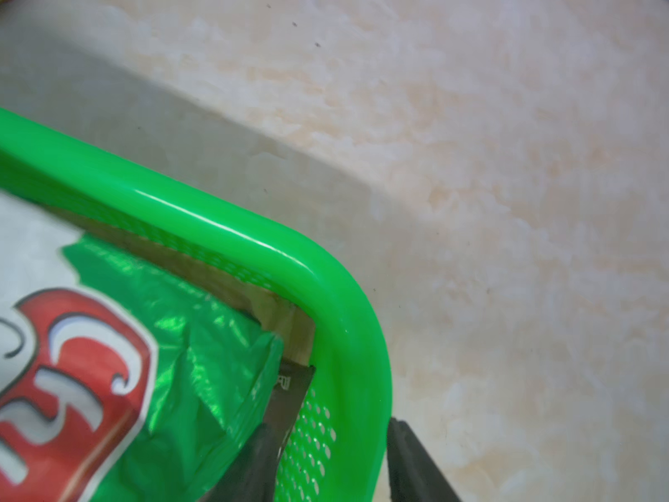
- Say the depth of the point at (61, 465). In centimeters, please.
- 9.5 centimeters
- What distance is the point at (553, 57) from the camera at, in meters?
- 0.259 meters
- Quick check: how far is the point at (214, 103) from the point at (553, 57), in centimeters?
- 29.1 centimeters
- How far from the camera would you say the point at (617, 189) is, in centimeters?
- 25.4 centimeters
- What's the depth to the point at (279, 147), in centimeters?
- 21.1 centimeters
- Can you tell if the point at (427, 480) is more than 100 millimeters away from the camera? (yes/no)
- no
